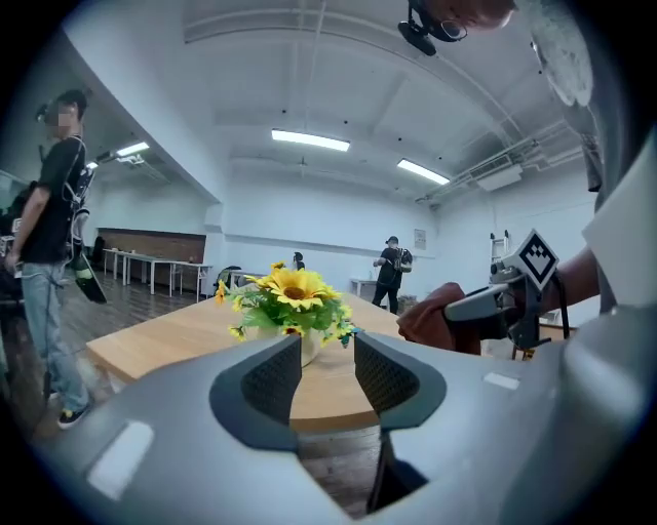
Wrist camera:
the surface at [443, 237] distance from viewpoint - 3.81 meters
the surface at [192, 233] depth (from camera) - 2.86 meters
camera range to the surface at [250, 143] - 2.51 meters
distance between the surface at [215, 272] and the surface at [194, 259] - 0.67 meters
